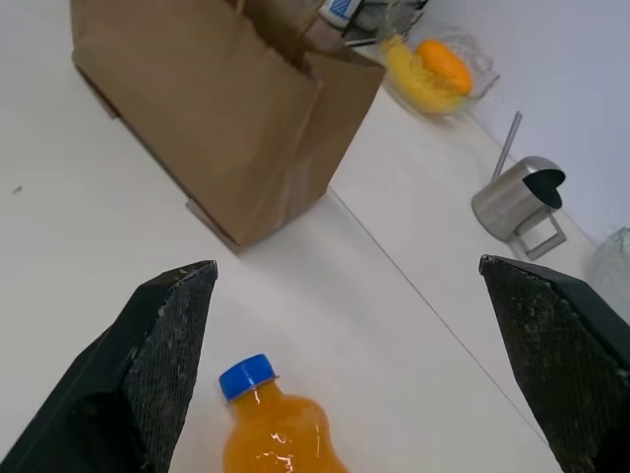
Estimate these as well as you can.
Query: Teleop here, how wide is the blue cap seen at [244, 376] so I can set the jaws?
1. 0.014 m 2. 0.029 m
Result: 1. 0.014 m
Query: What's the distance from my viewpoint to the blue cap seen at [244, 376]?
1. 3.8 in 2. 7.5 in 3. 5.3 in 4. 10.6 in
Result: 2. 7.5 in
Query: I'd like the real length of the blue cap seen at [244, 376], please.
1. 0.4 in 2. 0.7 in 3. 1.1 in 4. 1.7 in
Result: 3. 1.1 in
